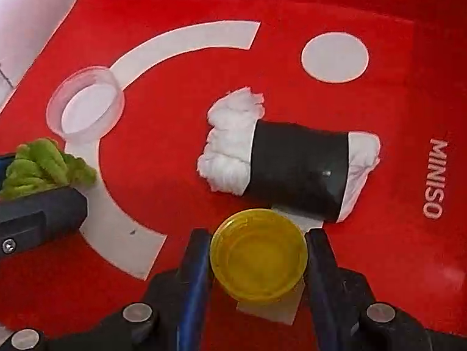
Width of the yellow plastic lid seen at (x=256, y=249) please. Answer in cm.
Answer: 3.1 cm
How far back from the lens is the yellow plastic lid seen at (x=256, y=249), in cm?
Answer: 12.0 cm
